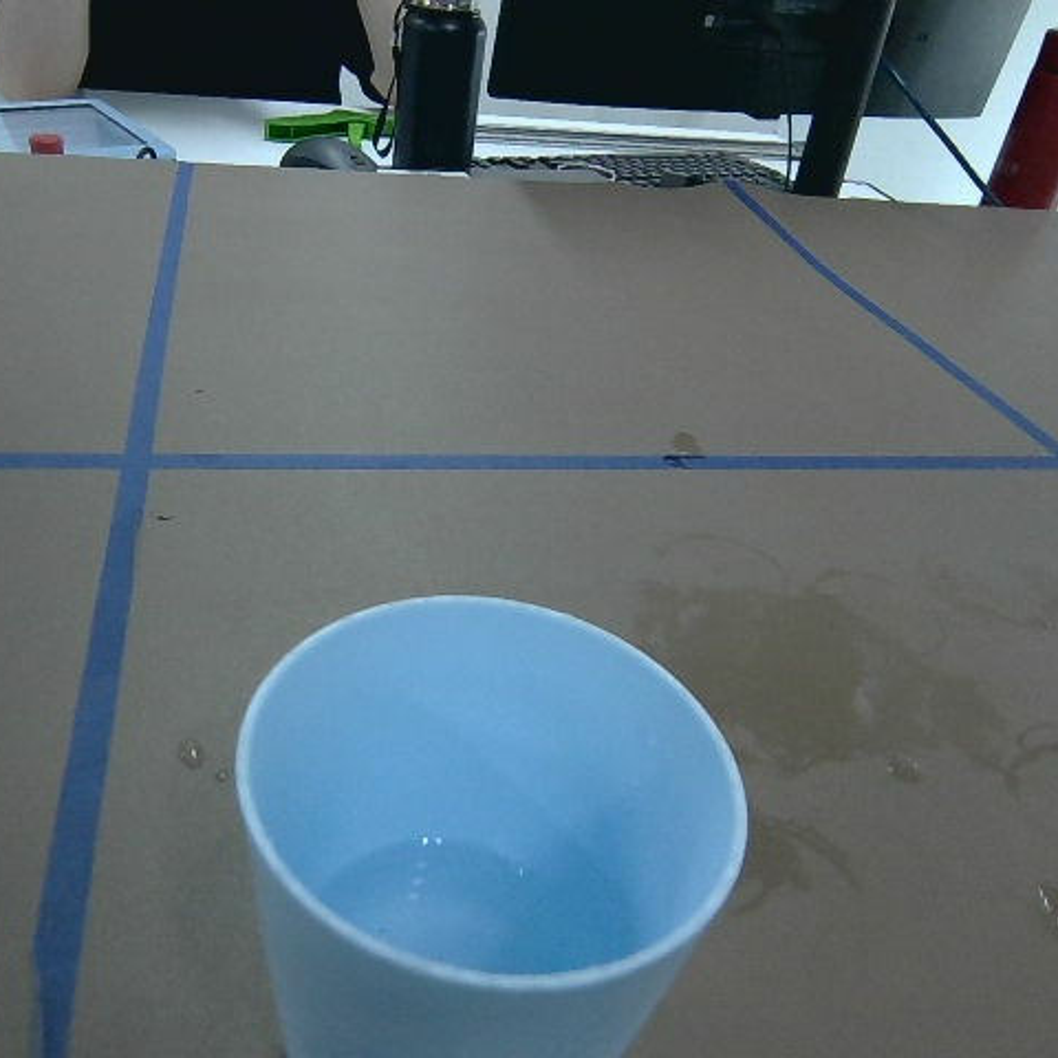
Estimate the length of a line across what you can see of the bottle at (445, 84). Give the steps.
True size: about 6.9 cm
Edges: (398, 83), (480, 86)
Apparent size = sqrt((480 - 398)^2 + (86 - 83)^2) = 82 px
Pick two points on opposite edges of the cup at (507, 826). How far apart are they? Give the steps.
True size: about 7.3 cm
Edges: (247, 826), (746, 826)
Apparent size = 746 - 247 = 499 px
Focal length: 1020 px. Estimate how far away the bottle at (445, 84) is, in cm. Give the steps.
Distance from the camera = focal length * true size / apparent size = 1020 * 6.9 / 82 = 85.8 cm
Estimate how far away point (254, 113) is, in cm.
124.9
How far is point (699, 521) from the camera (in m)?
0.380
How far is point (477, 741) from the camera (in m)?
0.202
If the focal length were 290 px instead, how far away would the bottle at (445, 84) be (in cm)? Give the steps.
Distance from the camera = focal length * true size / apparent size = 290 * 6.9 / 82 = 24.4 cm
